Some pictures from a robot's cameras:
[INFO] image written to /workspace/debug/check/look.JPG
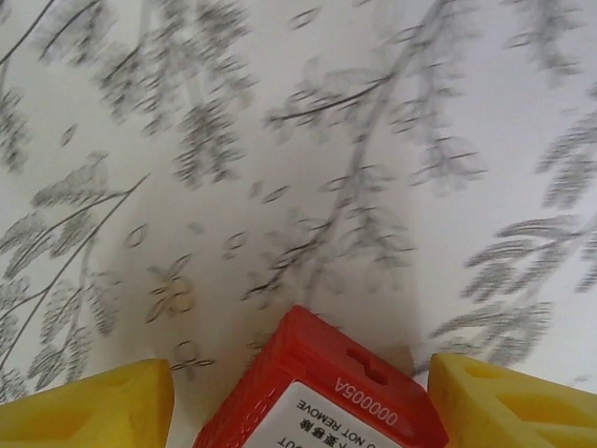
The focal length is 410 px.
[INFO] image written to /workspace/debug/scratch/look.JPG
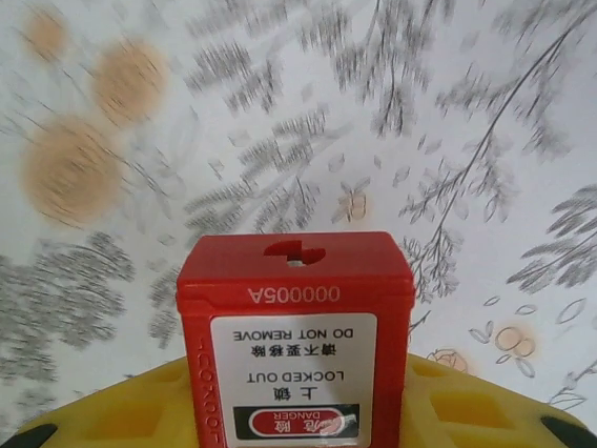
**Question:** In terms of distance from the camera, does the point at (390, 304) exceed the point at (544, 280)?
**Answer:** No.

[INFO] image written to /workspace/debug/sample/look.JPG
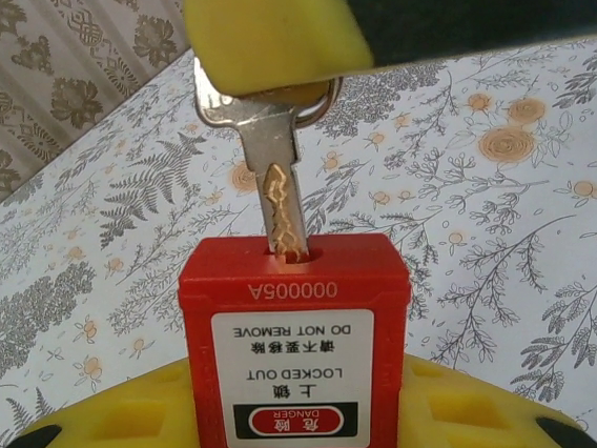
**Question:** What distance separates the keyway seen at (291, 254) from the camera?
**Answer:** 7.1 cm.

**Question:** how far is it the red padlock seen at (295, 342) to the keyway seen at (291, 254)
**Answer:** 1.5 cm.

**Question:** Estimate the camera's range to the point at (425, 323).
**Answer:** 26.6 cm.

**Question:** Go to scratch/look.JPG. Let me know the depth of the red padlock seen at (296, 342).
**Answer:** 6.7 cm.

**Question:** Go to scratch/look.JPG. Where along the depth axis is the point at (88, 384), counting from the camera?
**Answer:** 16.4 cm.

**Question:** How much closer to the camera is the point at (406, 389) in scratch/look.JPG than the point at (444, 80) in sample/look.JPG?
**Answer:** 31.8 cm.

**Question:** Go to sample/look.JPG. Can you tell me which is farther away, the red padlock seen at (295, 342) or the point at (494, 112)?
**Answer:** The point at (494, 112).

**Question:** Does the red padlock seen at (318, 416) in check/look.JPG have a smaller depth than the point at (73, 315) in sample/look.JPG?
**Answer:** Yes.

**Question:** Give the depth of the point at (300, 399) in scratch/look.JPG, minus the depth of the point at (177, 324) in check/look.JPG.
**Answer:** -2.7 cm.

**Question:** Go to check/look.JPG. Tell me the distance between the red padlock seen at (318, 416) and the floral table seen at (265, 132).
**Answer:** 6.0 cm.

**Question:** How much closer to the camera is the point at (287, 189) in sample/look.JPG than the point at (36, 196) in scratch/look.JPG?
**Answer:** 9.3 cm.

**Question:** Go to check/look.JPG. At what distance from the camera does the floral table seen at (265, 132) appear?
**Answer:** 9.0 cm.

